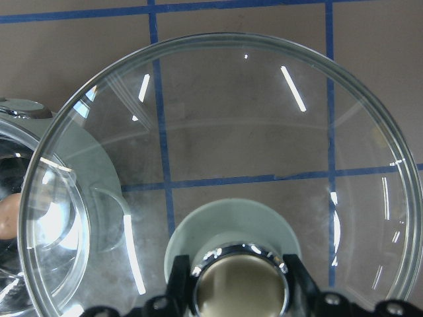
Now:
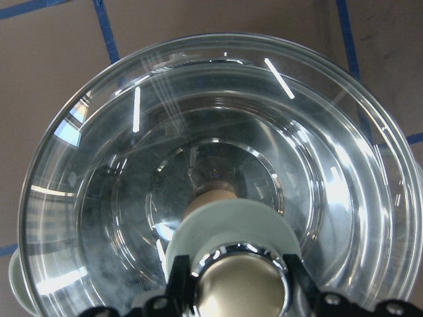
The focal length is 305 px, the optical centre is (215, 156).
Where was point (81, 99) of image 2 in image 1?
out of view
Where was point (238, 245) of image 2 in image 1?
moved
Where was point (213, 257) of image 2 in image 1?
moved
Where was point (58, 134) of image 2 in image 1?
out of view
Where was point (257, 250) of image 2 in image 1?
moved
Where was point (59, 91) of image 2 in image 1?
out of view
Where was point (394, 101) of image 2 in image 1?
[191, 151]
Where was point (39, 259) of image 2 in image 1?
out of view
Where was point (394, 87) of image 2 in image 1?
[192, 141]
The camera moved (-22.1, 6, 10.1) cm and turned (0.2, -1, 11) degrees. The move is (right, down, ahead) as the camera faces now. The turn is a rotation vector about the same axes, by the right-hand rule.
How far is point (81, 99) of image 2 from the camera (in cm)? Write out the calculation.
Same point in image 1: out of view, so can't triangulate
Estimated depth ≈ 17.8 cm
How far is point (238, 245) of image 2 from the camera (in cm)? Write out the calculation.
Same point in image 1: it moved, so can't triangulate
Estimated depth ≈ 13.6 cm
